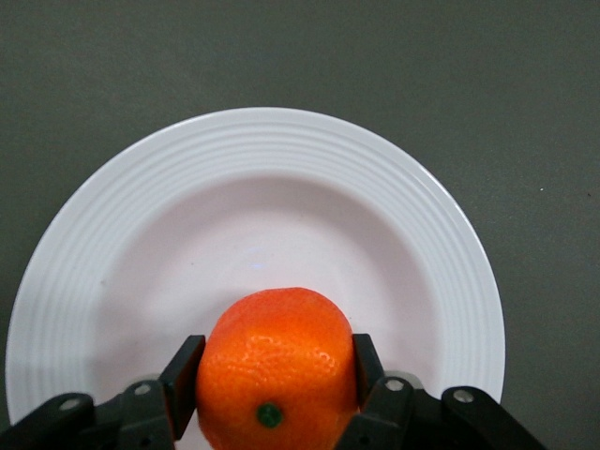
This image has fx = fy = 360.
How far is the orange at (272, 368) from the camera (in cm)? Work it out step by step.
Physical span ≈ 5.7 cm
Edges: (198, 368), (354, 368)
Apparent span = 354 - 198 = 156 px
Distance = focal length × physical span / apparent span = 360 × 5.7 / 156 = 13.2 cm
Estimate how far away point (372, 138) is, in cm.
17.4
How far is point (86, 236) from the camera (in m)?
0.16
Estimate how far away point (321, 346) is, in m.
0.13
